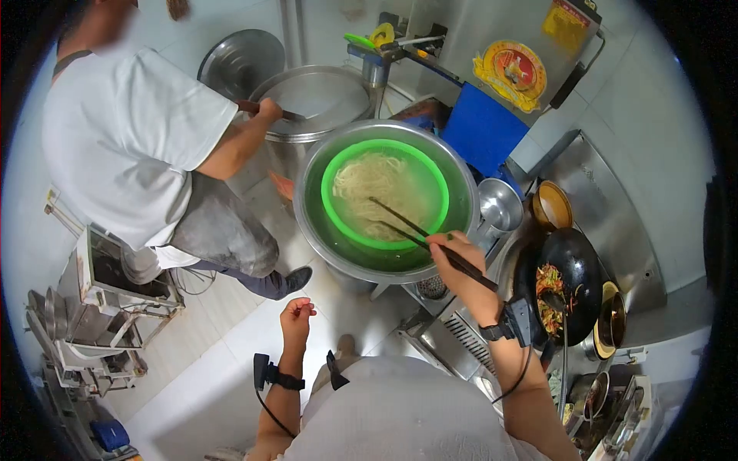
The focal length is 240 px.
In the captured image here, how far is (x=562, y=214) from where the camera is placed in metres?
0.669

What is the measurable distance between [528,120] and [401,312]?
1.098 m

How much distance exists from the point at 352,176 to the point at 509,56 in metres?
0.492

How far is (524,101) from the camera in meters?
0.374

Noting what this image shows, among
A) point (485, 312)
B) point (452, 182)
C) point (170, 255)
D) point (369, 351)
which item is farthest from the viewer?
point (369, 351)

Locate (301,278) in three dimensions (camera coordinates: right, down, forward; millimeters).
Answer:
(-341, 241, 1301)

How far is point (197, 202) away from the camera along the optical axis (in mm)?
393

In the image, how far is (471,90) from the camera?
46.1 cm

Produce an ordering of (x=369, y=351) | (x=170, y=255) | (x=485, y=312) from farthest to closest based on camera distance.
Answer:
(x=369, y=351)
(x=170, y=255)
(x=485, y=312)

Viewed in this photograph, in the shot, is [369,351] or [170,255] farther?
[369,351]

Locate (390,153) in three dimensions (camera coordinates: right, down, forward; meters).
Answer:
(0.080, -0.225, 0.611)

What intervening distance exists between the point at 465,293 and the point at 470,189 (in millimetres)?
321

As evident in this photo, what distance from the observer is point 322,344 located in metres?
1.149

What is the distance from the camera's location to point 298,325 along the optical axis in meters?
0.414

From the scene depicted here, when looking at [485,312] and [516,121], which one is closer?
[485,312]

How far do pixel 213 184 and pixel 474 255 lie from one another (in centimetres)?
52.0

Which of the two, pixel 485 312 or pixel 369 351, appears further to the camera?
pixel 369 351

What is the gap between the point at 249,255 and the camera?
65.4cm

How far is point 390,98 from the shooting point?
1.109m

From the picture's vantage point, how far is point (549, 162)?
2.177 ft

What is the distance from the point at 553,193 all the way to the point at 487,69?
0.582m

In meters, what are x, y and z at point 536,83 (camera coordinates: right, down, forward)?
(0.372, -0.326, 0.317)

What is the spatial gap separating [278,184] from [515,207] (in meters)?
0.839
